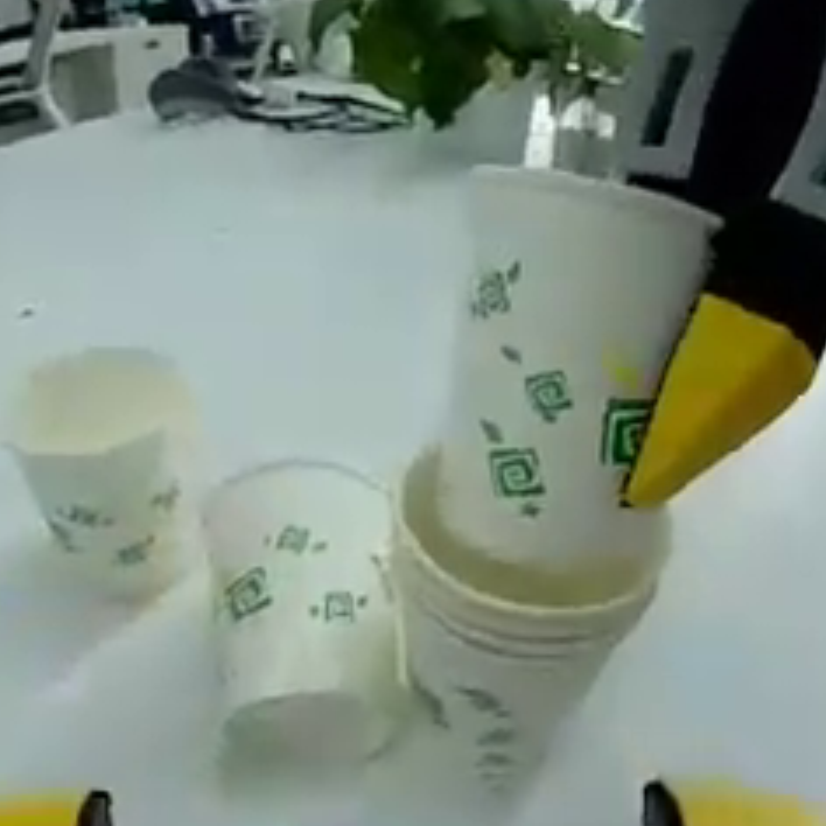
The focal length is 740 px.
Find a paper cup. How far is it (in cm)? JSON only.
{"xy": [96, 418], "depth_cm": 24.9}
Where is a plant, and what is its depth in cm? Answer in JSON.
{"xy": [446, 15], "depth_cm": 64.8}
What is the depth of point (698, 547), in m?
0.317
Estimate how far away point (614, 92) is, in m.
0.730
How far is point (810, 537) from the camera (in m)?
0.322
